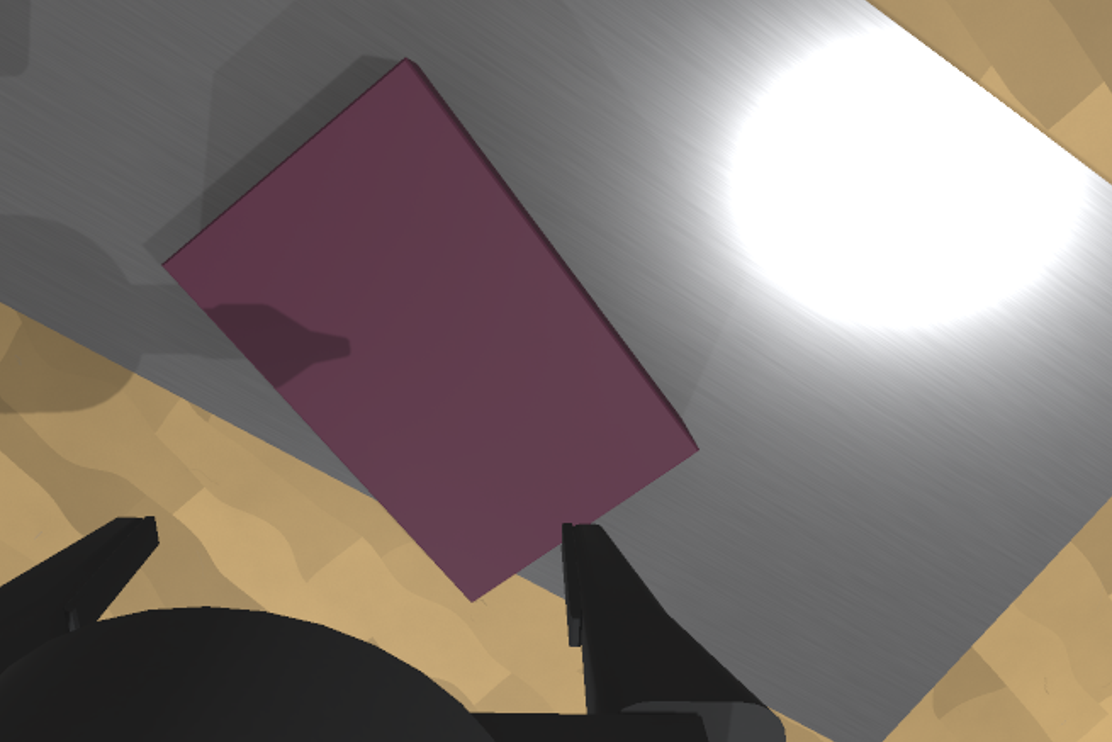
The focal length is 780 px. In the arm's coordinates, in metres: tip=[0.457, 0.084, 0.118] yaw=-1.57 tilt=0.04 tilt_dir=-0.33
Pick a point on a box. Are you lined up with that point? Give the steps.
Box: pixel (433, 335)
Where the gripper would land: (426, 357)
Error right in the picture ≈ 0.003 m
Error up in the picture ≈ 0.007 m
Picture right, in the arm's axes = (cos(yaw), sin(yaw)) = (cos(-1.57), sin(-1.57)) = (0.001, -1.000)
Picture up, in the arm's axes = (-sin(yaw), cos(yaw)) = (1.000, 0.001)
Move = error right × picture right + error up × picture up = 0.003 × (0.001, -1.000) + 0.007 × (1.000, 0.001) = (0.007, -0.003) m
New position = tip + move = (0.457, 0.084) + (0.007, -0.003) = (0.464, 0.081) m
Length of the move = √(0.007² + (-0.003)²) = 0.008 m
Lined up (within 0.02 m)? 0.008 < 0.02, so yes
